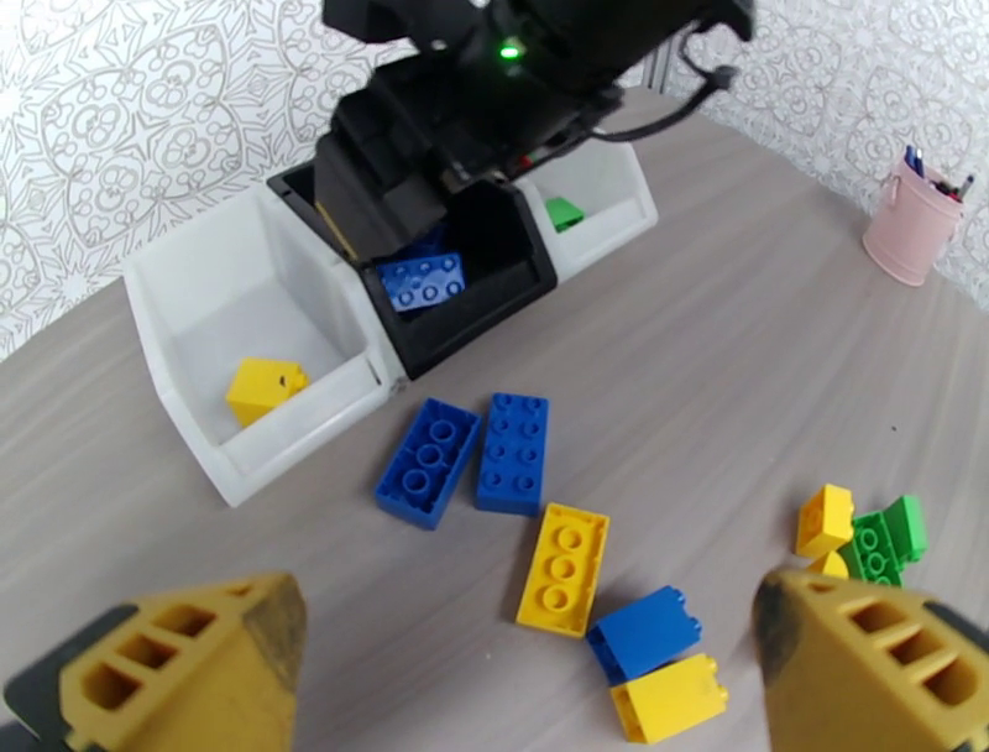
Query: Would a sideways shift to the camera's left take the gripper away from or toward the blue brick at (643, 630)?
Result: away from
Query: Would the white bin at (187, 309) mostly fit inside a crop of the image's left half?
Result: yes
